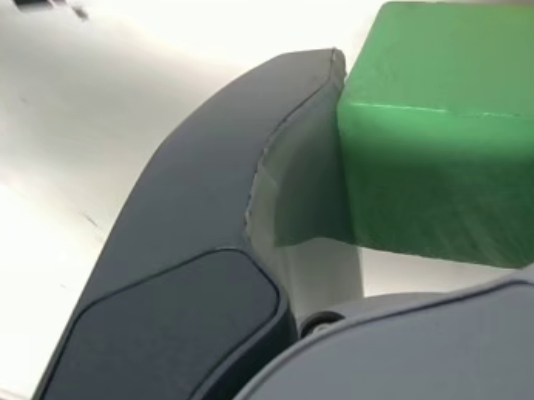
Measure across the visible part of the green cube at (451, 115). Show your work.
Real span ≈ 5.3 cm
Edge pixels: (446, 258), (456, 3)
Apparent span = √((456 − 446)² + (258 − 3)²) = 255 px
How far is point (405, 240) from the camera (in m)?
0.118
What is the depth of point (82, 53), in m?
0.304
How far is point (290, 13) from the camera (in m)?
0.270
